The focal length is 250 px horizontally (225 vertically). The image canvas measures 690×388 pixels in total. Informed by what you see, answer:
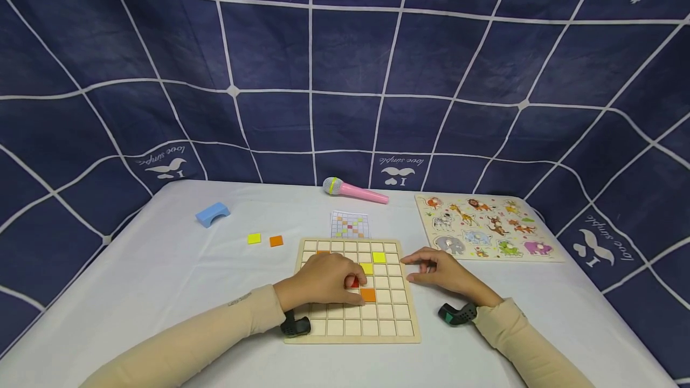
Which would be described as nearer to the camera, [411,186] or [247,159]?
[247,159]

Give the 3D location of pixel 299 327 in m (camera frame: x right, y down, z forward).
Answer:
(-0.076, 0.228, 0.380)

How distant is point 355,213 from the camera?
0.620m

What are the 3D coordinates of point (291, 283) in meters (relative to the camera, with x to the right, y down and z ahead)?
(-0.087, 0.149, 0.370)

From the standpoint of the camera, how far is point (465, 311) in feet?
1.358

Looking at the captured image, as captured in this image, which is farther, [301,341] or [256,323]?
[301,341]

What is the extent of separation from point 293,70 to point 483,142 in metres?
0.462

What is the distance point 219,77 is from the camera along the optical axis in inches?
18.32

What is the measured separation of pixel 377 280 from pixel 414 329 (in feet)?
0.350

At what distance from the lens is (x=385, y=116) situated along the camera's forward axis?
564 mm

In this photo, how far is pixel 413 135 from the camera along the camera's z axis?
60.0cm

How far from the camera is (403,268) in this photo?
19.94 inches

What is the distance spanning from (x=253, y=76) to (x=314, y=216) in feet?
1.158

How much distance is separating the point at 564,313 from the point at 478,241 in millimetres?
196

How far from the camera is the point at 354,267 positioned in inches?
16.45

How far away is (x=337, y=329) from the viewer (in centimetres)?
40.8

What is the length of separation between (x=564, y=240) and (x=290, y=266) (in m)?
0.630

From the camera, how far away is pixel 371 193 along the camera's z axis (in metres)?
0.657

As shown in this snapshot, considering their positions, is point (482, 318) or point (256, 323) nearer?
point (256, 323)

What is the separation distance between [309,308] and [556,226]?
61.9 cm

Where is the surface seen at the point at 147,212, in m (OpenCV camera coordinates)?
(-0.476, 0.048, 0.583)

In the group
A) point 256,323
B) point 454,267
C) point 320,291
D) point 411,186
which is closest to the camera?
point 256,323

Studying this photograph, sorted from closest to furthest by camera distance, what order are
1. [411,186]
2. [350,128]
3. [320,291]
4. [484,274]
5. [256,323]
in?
1. [256,323]
2. [320,291]
3. [484,274]
4. [350,128]
5. [411,186]
